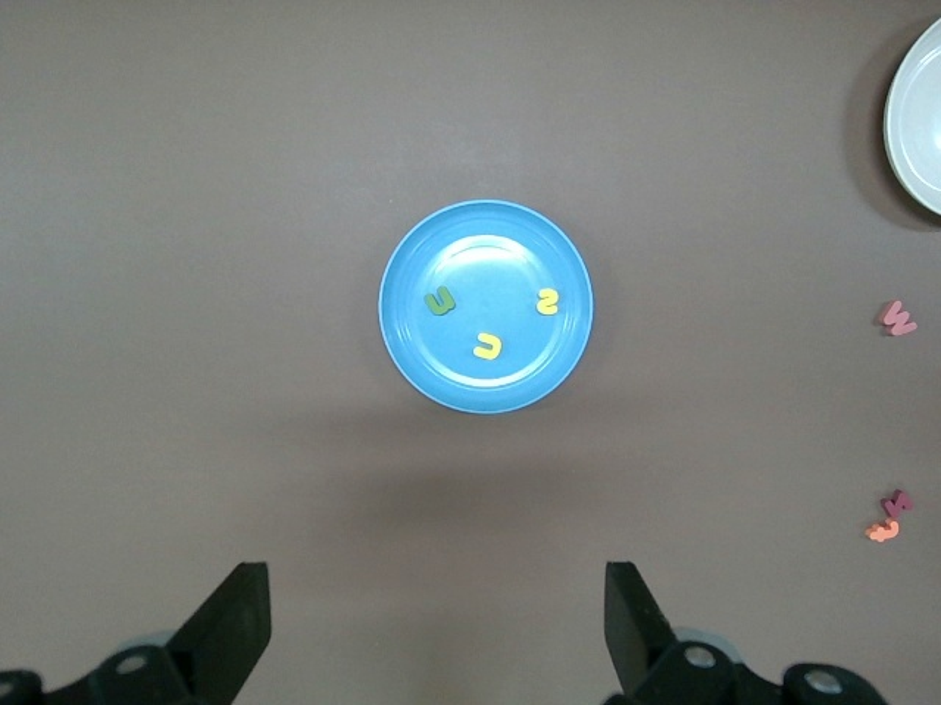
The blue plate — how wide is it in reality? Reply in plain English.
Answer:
Around 0.196 m across.
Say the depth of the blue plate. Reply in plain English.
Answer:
Its depth is about 0.543 m.
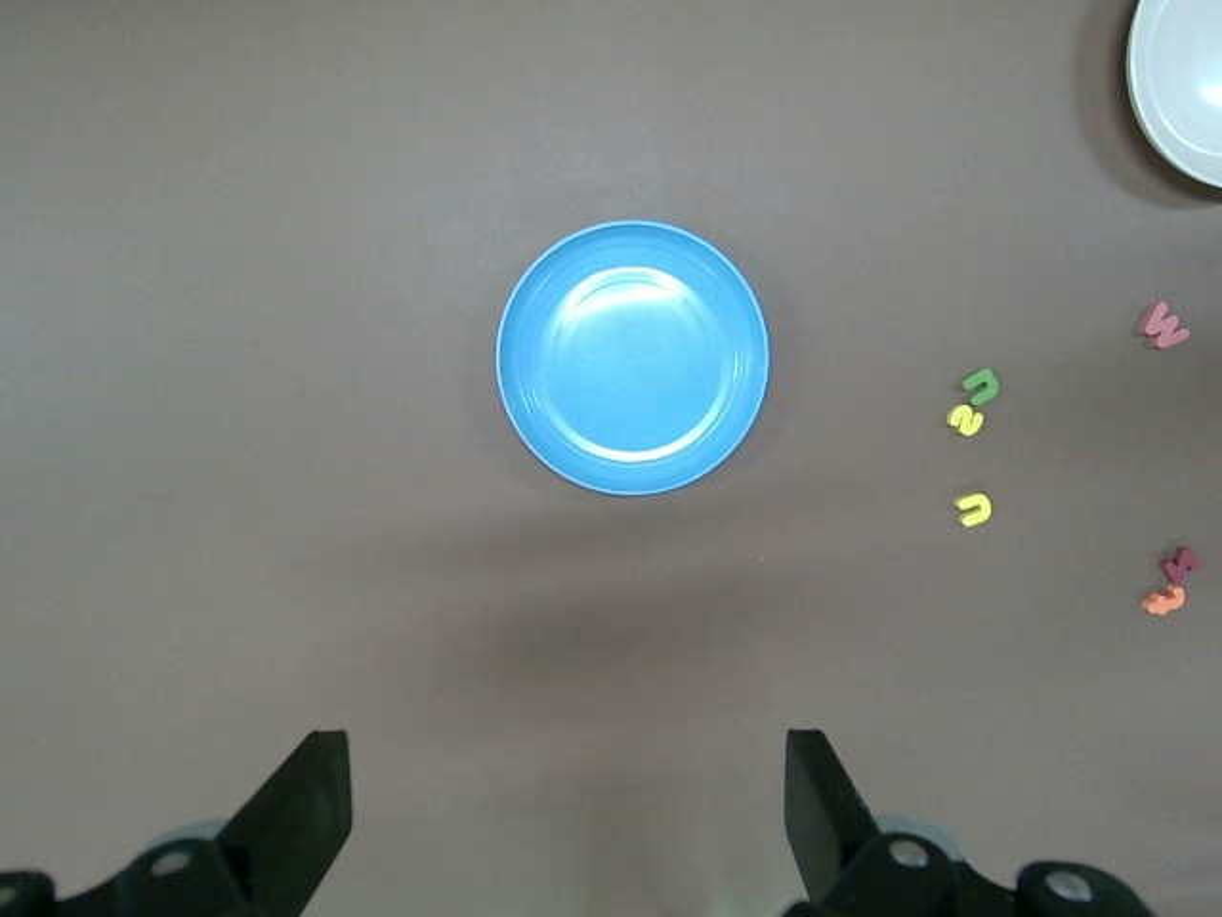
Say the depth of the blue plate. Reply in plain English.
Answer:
Its depth is about 0.552 m.
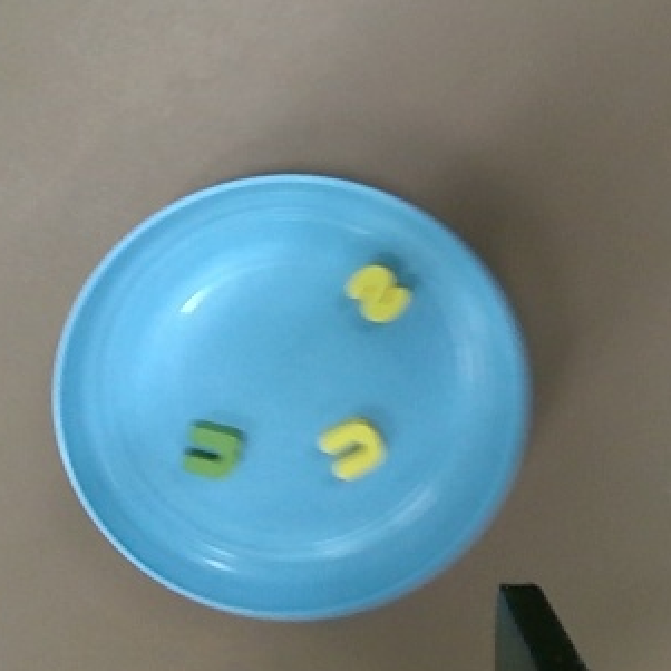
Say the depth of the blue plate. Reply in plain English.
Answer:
Its depth is about 0.375 m.
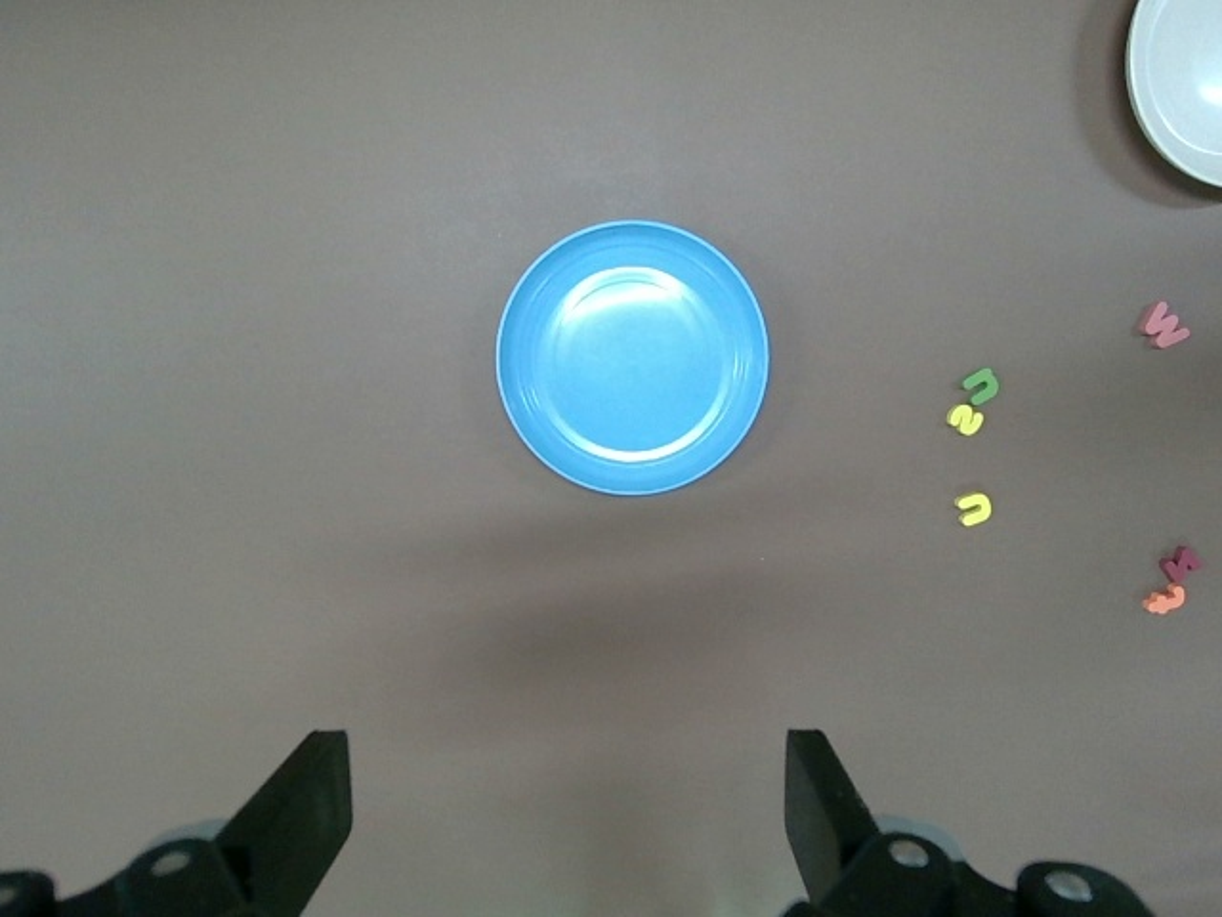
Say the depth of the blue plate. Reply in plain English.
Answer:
Its depth is about 0.552 m.
